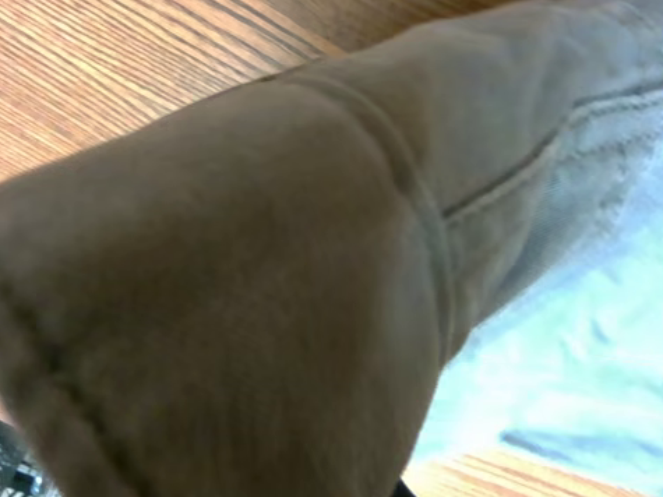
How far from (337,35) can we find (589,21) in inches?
4.09

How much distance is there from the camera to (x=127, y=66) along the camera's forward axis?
0.227m

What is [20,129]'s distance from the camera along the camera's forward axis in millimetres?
253

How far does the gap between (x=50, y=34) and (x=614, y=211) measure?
0.982 feet

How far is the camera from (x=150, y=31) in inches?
8.55

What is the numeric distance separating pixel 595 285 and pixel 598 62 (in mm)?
121

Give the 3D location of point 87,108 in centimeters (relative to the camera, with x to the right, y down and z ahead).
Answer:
(-13.5, -7.7, 24.1)

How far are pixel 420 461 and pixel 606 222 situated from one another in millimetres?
214

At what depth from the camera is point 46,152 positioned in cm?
25.8

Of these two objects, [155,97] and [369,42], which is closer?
[369,42]

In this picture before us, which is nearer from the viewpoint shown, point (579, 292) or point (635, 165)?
point (635, 165)

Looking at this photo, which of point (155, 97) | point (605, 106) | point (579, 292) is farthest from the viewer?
point (579, 292)

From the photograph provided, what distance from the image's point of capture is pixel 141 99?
235 millimetres

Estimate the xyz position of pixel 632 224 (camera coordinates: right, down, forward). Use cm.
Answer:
(15.1, -1.2, 23.4)

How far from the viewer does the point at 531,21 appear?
0.185m

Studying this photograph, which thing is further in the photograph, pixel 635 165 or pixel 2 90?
pixel 2 90

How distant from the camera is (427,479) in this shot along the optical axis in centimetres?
35.0

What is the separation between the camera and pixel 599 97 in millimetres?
202

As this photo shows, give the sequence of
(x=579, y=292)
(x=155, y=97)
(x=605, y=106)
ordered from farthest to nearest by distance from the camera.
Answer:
(x=579, y=292) → (x=155, y=97) → (x=605, y=106)

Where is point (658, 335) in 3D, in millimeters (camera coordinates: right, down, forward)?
(181, 48, 259)

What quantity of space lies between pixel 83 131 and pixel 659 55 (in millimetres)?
283

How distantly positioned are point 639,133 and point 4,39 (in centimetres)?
31.9

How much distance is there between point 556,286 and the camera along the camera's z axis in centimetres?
25.9
